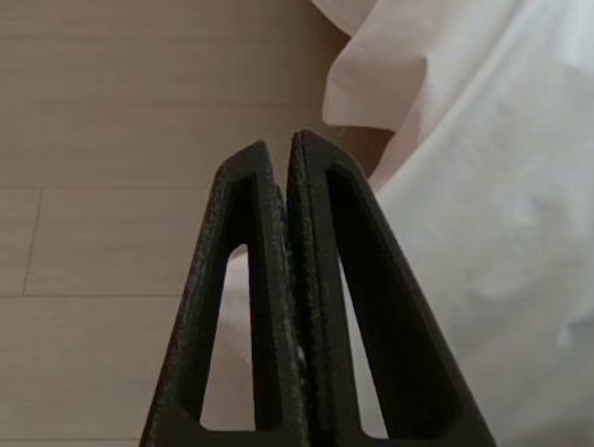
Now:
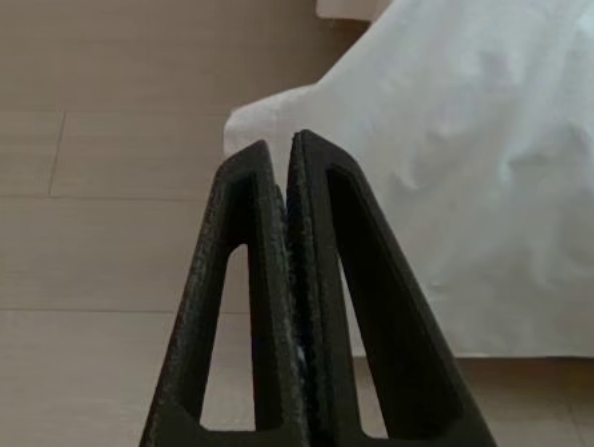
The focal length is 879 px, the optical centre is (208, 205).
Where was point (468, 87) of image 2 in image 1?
[519, 240]
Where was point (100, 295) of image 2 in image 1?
[81, 419]
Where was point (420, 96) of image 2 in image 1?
[458, 251]
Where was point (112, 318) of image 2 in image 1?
out of view
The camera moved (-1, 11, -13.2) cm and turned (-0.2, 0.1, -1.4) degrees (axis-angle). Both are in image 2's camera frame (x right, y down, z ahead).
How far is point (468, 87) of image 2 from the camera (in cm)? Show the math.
Match in image 1: (519, 240)
Lens distortion: small
Corrected for the turn = (519, 240) rotated by (0.2, -0.1, 1.4) degrees = (516, 244)
Shift in y = 244 - 87 = 157 px
Pixels from centre = 244 - 205 = 39 px
Depth = (focal length * move down - pixels from centre * move ahead) / shift = (879 * 11 - 39 * (-13.2)) / 157 = (9669 - (-514.8)) / 157 = 10183.8 / 157 = 64.9 cm
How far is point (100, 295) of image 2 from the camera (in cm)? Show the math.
Match in image 1: (81, 419)
Lens distortion: small
Corrected for the turn = (81, 419) rotated by (0.2, -0.1, 1.4) degrees = (74, 413)
Shift in y = 413 - 295 = 118 px
Pixels from centre = 413 - 205 = 208 px
Depth = (focal length * move down - pixels from centre * move ahead) / shift = (879 * 11 - 208 * (-13.2)) / 118 = (9669 - (-2745.6)) / 118 = 12414.6 / 118 = 105.2 cm
